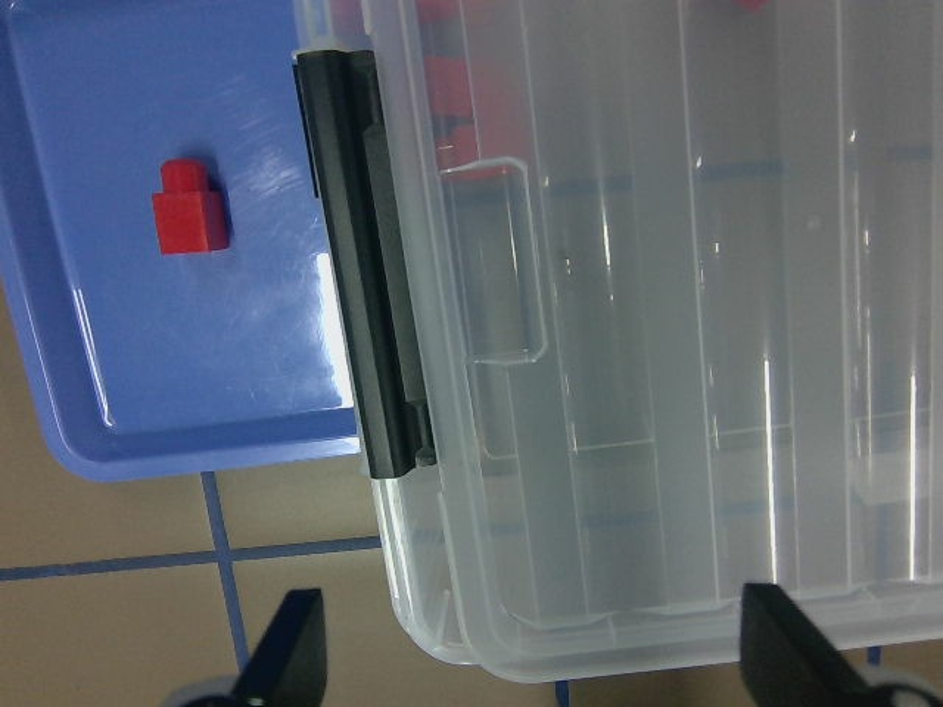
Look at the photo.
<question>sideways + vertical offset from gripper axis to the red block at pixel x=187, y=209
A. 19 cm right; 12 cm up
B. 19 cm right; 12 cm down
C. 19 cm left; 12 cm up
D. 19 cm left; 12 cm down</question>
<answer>C.</answer>
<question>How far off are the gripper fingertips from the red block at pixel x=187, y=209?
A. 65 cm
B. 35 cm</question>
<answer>B.</answer>
